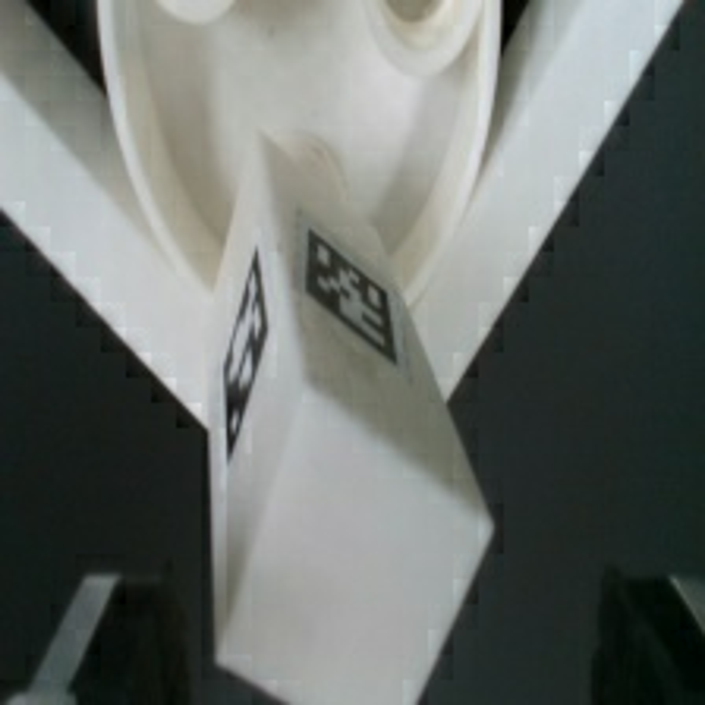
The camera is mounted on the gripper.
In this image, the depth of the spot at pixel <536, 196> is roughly 138 millimetres.
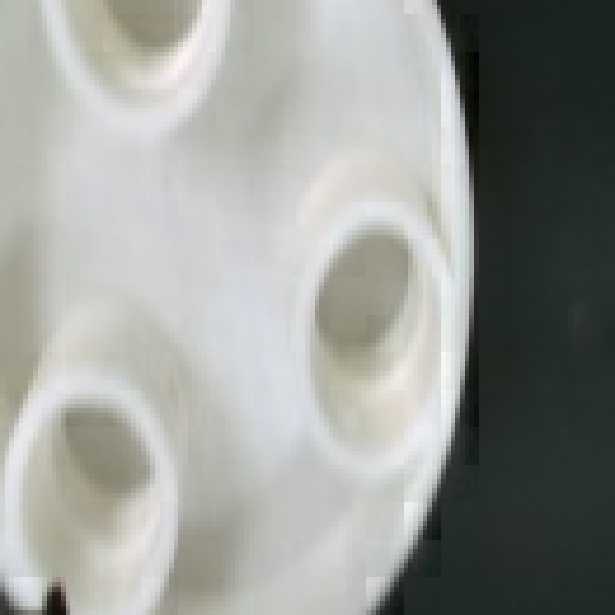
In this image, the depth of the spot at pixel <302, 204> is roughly 156 millimetres.
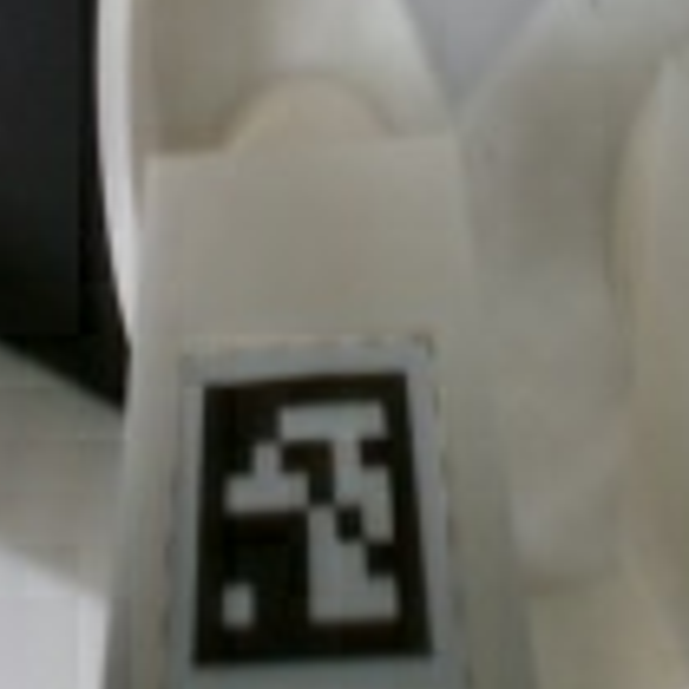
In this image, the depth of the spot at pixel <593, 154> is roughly 154 millimetres.
